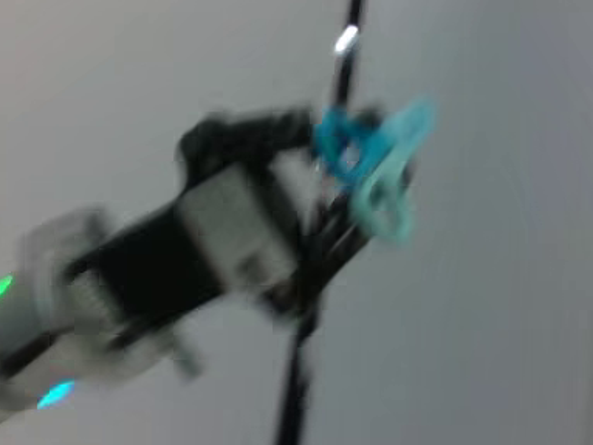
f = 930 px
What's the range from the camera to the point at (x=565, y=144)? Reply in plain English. It's 71.7 centimetres away.
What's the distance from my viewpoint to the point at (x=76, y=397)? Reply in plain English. The point at (x=76, y=397) sits about 87.2 centimetres away.
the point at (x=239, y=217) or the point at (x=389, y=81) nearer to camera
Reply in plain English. It looks like the point at (x=239, y=217) is nearer.
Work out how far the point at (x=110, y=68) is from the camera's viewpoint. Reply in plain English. Around 88.2 centimetres.
